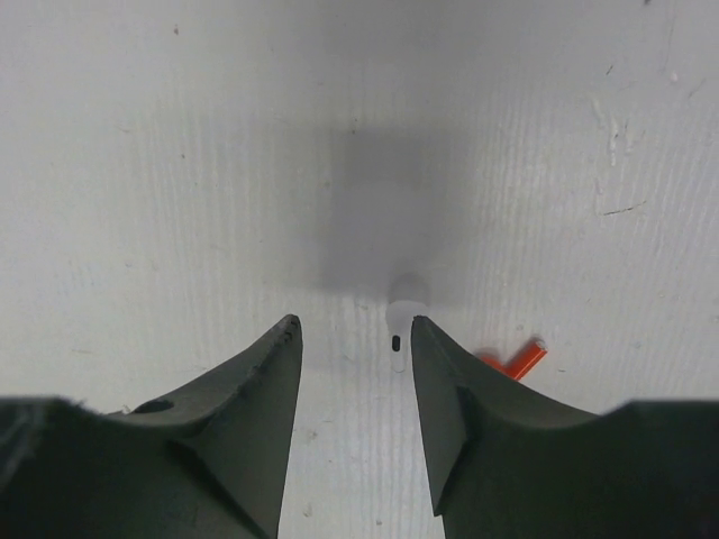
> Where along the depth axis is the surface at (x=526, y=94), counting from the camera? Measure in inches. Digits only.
5.6
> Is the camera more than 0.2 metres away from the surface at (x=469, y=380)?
no
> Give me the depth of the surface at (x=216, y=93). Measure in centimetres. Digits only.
15.6
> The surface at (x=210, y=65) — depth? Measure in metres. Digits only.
0.153
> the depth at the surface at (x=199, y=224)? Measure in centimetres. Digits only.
17.4
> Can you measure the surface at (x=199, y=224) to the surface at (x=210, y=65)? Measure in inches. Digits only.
2.3
